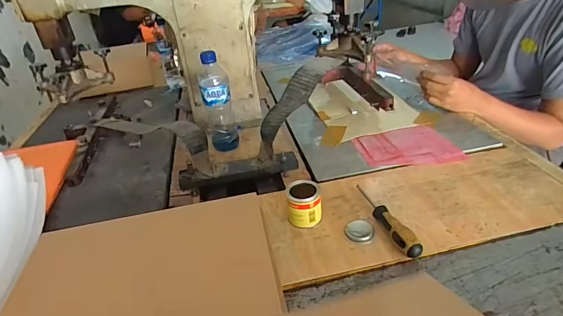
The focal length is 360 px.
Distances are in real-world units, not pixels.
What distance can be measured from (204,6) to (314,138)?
388 mm

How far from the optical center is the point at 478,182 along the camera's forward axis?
649mm

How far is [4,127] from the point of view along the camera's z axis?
1.64 m

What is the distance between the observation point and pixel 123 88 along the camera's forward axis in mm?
1262

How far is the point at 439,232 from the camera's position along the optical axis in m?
0.56

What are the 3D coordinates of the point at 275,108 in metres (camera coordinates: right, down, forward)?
(-0.013, -0.108, 0.789)

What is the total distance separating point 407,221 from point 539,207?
0.702ft

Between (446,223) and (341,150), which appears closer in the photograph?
(446,223)

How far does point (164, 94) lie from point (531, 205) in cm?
104.1

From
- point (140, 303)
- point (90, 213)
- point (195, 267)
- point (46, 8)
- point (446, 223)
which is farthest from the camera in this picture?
point (46, 8)

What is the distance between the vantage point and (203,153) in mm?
754

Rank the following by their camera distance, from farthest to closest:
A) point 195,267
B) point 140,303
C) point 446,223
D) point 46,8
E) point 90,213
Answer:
point 46,8 → point 90,213 → point 446,223 → point 195,267 → point 140,303

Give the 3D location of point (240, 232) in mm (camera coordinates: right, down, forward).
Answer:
(-60, 110, 536)

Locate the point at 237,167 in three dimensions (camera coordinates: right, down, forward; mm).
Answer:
(-88, 20, 739)

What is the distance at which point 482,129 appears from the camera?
79.9 centimetres

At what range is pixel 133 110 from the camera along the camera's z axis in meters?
1.11

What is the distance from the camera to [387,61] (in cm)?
119.1

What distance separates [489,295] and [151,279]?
43.2 centimetres

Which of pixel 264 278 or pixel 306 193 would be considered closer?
pixel 264 278

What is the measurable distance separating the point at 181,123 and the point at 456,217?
0.54 meters

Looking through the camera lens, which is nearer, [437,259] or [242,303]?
[242,303]

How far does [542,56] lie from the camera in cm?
92.5

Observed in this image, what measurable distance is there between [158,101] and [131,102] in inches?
3.88
